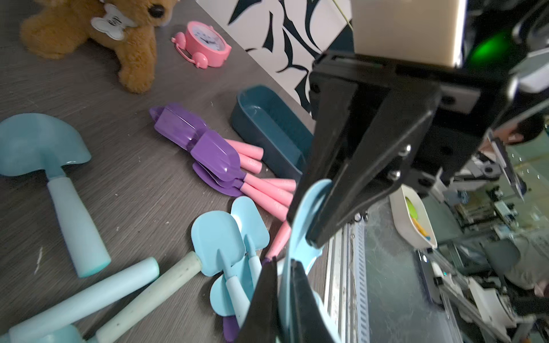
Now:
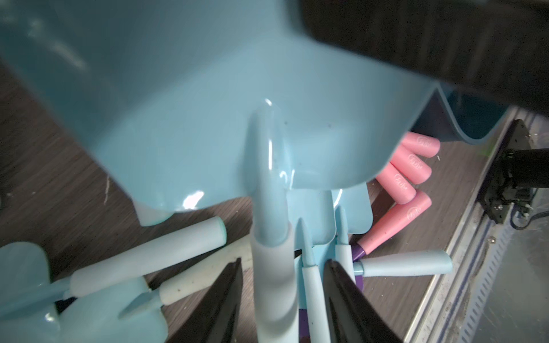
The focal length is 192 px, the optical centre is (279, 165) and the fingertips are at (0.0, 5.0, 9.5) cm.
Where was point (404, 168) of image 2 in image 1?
[278, 198]
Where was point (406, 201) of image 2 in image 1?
[285, 218]
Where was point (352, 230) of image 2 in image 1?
[258, 246]
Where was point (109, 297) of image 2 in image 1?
out of view
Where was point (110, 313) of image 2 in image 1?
out of view
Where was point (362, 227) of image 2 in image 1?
[263, 242]
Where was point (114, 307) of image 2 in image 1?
out of view
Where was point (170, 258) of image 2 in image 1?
[111, 294]
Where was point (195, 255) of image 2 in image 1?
[134, 290]
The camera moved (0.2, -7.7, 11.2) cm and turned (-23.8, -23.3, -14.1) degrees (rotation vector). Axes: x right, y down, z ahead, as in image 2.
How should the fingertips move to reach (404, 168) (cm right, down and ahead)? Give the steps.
In image 1: (278, 198)
Lens distortion: small
Without the rotation = (278, 198) rotated by (23.8, 23.3, 14.1) degrees = (363, 125)
Disparity in y = 125 - 168 = -43 px
Pixels from centre = 125 - 165 = -40 px
Depth = (focal length · move down - pixels from centre · move ahead) / disparity = (192 · (-7.7) - (-40) · 11.2) / (-43) = (-1478.4 - (-448)) / (-43) = -1030.4 / (-43) = 24.0 cm
Right of the camera = (x - centre x) · depth / focal length = (404 - 279) · 24.0 / 192 = 15.6 cm
Down from the camera = (y - centre y) · depth / focal length = (168 - 165) · 24.0 / 192 = 0.4 cm
From the fingertips = (right, down, depth) - fingertips = (15.6, 0.4, 24.0) - (0.0, 5.0, 9.5) = (15.6, -4.6, 14.5) cm
Between the fingers? no
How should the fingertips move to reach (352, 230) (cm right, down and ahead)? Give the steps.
In image 1: (258, 246)
Lens distortion: small
Without the rotation = (258, 246) rotated by (23.8, 23.3, 14.1) degrees = (328, 165)
Disparity in y = 165 - 230 = -65 px
Pixels from centre = 165 - 165 = 0 px
Depth = (focal length · move down - pixels from centre · move ahead) / disparity = (192 · (-7.7) - 0 · 11.2) / (-65) = (-1478.4 - 0) / (-65) = -1478.4 / (-65) = 22.7 cm
Right of the camera ≈ 8.7 cm
Down from the camera ≈ 7.3 cm
From the fingertips = (right, down, depth) - fingertips = (8.7, 7.3, 22.7) - (0.0, 5.0, 9.5) = (8.7, 2.3, 13.2) cm
Between the fingers? no
